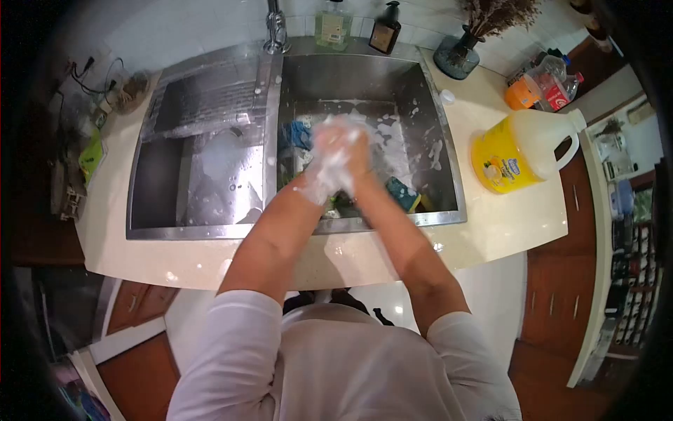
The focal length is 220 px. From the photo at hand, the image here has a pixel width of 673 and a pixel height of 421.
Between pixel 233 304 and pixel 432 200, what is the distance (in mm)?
533

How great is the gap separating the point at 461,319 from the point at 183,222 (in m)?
0.709

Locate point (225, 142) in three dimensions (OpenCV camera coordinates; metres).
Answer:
(-0.354, -0.218, 0.578)

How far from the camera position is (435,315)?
10.76 inches

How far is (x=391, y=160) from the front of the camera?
606mm

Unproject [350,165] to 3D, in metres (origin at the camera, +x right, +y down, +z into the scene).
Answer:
(0.016, -0.068, 0.310)

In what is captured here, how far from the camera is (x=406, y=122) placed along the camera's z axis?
0.590m

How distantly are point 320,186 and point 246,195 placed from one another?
13.61 inches

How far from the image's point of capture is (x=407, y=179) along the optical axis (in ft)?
1.981

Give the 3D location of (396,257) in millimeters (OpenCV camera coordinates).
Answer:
(87, 68, 315)

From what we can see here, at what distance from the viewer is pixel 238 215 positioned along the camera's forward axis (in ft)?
1.825

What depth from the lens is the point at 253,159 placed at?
1.923 ft

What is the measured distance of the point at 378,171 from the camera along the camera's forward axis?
603 millimetres

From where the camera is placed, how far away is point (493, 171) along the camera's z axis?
358 millimetres

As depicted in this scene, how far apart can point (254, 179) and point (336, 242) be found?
346 mm

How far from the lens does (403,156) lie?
0.615 m
